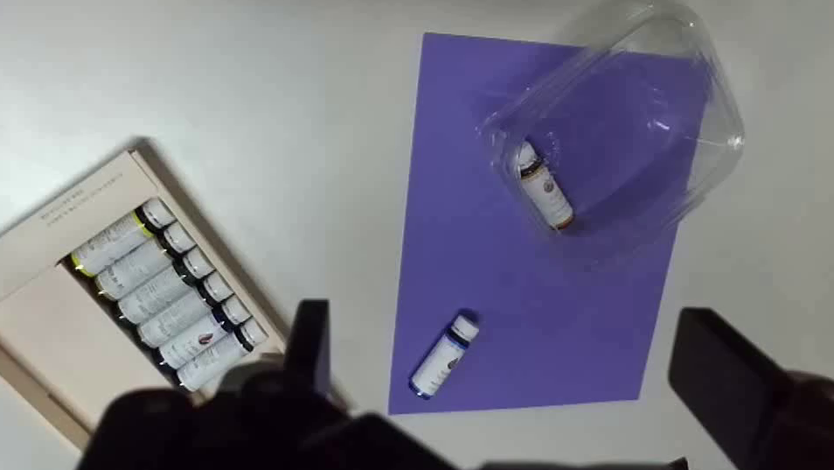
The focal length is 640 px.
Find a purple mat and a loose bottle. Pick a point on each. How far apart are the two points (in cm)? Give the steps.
Purple mat: at (512, 320), depth ≈ 58.5 cm
Loose bottle: at (443, 356), depth ≈ 55.2 cm
Offset across the image ≈ 7.1 cm
Depth offset = 58.5 - 55.2 = 3.3 cm
Straight-line distance = √(offset across the image² + depth offset²) = √(7.1² + 3.3²) = 7.8 cm
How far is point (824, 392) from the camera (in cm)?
11.5
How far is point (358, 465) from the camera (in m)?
0.088
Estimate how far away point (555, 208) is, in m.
0.532
